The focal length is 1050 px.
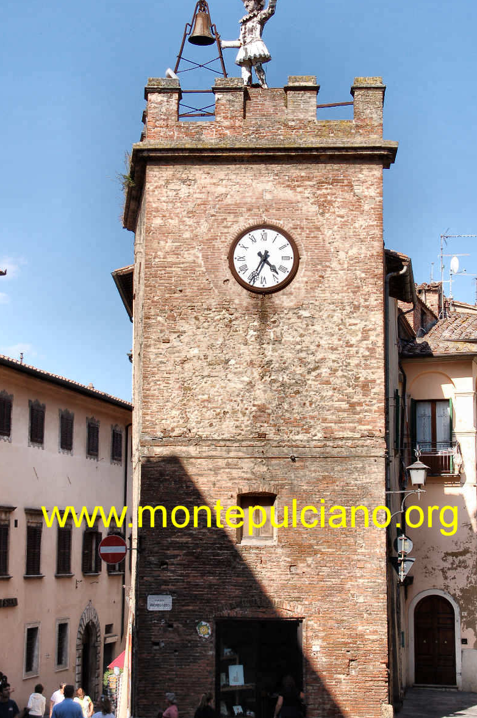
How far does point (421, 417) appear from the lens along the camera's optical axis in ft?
94.5

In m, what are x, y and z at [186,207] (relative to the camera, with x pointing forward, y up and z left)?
(19.10, 2.74, 0.93)

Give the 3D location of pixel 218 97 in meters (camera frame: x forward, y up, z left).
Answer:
(19.25, 4.77, 0.36)

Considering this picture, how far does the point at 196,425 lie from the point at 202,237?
340 centimetres

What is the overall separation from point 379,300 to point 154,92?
5663mm

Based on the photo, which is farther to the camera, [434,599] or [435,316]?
[435,316]

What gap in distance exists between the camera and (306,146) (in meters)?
18.8

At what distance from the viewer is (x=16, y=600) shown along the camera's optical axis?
2985 centimetres

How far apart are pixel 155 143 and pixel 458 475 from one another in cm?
1348

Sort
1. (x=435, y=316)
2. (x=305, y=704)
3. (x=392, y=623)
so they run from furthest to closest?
(x=435, y=316) > (x=392, y=623) > (x=305, y=704)

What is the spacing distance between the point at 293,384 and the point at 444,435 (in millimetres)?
11296

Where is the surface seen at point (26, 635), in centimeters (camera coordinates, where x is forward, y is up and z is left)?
(3041, -801, 615)

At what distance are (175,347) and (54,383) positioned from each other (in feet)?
48.2

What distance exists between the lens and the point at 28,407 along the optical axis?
31660 millimetres

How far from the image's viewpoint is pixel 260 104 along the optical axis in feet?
63.2

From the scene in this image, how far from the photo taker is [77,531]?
114 feet

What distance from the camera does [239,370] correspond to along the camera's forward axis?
18562mm

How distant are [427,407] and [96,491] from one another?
508 inches

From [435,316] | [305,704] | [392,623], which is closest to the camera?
[305,704]

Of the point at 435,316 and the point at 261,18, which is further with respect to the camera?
the point at 435,316

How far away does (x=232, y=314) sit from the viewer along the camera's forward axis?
18750mm

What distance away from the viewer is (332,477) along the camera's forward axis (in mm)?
18128

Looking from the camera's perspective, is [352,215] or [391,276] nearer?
[352,215]
